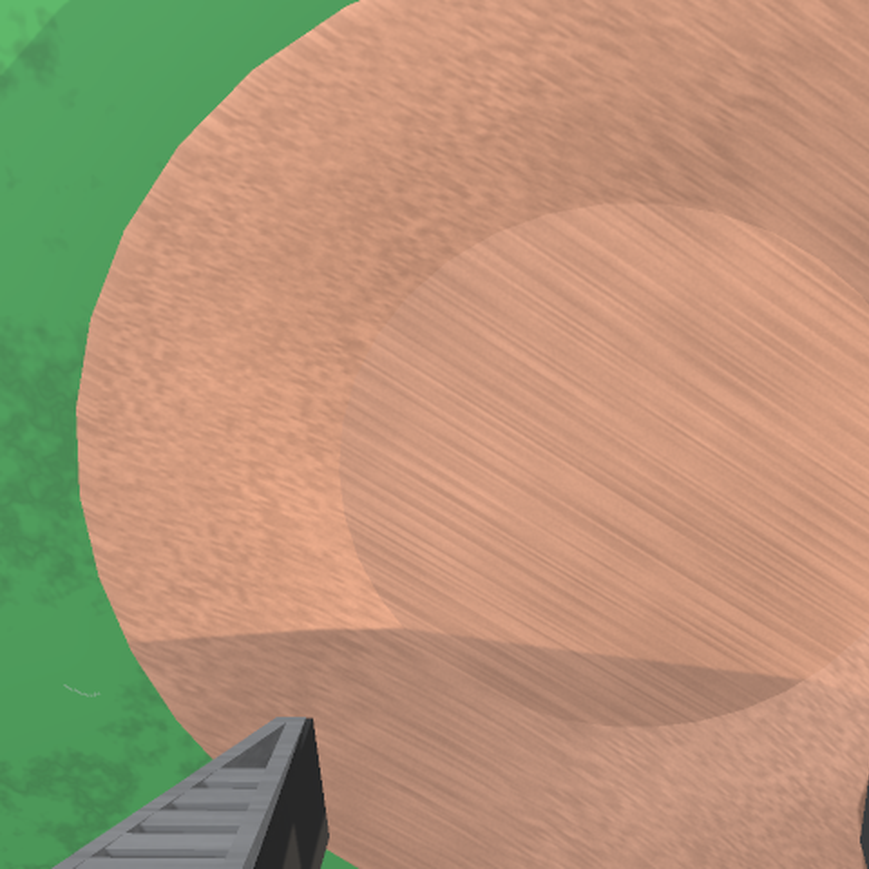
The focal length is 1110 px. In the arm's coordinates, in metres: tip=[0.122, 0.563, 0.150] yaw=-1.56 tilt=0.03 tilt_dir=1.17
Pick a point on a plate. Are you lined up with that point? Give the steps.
Plate: at (632, 422)
Where the gripper would land: (610, 399)
Offset right in the picture ~ 0.005 m
Offset up in the picture ~ -0.005 m
Picture right, in the arm's axes = (cos(yaw), sin(yaw)) = (cos(-1.56), sin(-1.56)) = (0.011, -1.000)
Picture up, in the arm's axes = (-sin(yaw), cos(yaw)) = (1.000, 0.011)
Move = offset right * picture right + offset up * picture up = 0.005 * (0.011, -1.000) + (-0.005) * (1.000, 0.011) = (-0.005, -0.005) m
Target = tip + move = (0.122, 0.563) + (-0.005, -0.005) = (0.117, 0.558) m
Length of the move = sqrt((-0.005)**2 + (-0.005)**2) = 0.007 m
Lined up (within 0.02 m)? 0.007 < 0.02, so yes
